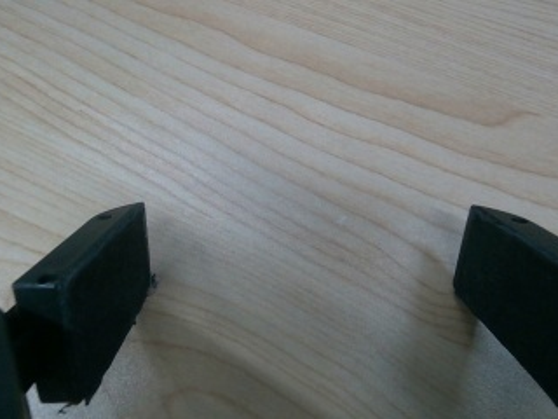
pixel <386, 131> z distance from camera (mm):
126
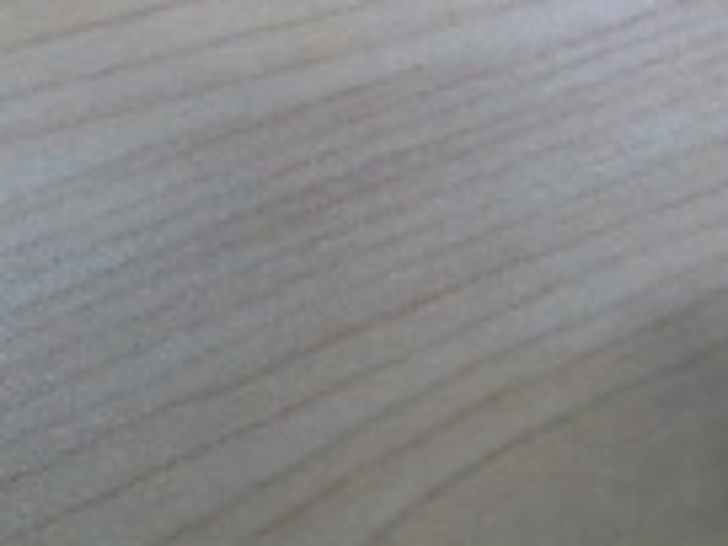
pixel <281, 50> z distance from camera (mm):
117
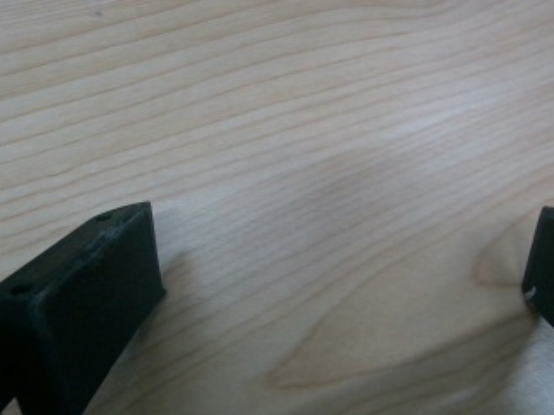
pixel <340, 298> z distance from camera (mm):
98
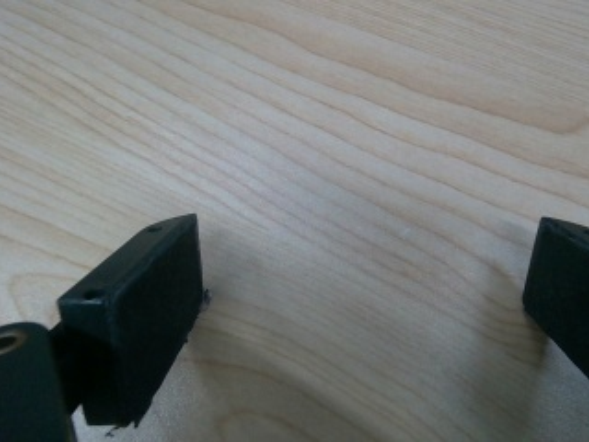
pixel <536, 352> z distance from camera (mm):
91
